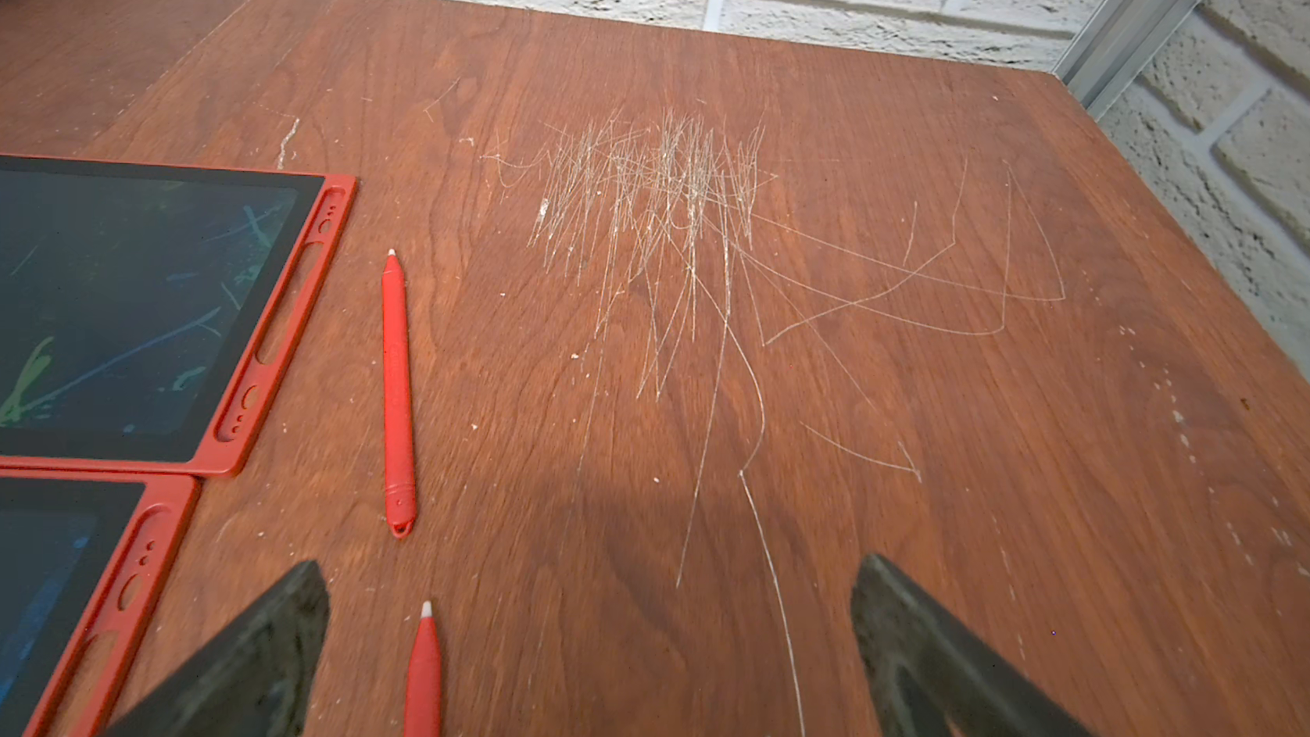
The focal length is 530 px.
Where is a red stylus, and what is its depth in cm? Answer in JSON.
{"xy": [396, 325], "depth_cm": 20.9}
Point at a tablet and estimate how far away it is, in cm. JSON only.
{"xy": [84, 322], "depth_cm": 20.0}
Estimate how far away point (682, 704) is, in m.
0.14
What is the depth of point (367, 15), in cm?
36.5
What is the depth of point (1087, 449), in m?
0.20
